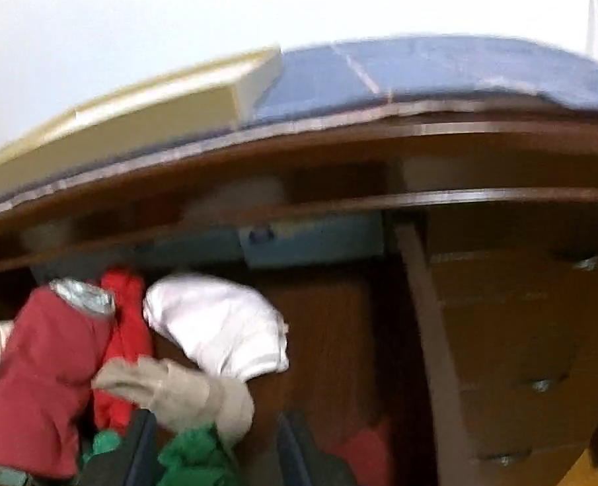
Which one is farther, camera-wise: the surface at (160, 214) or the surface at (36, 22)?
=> the surface at (36, 22)
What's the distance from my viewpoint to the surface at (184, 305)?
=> 29.7cm
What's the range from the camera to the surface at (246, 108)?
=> 25.2cm
